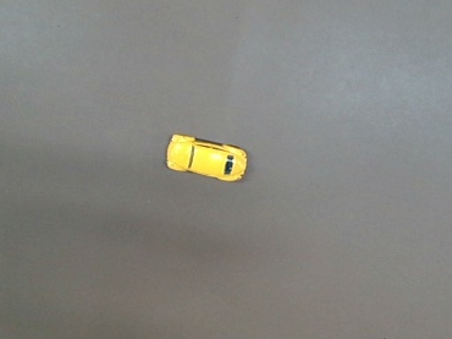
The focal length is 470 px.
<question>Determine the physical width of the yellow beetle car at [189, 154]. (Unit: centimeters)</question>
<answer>4.3 centimeters</answer>
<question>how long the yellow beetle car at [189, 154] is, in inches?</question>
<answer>4.0 inches</answer>
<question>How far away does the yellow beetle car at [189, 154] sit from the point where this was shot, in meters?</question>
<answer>0.604 meters</answer>
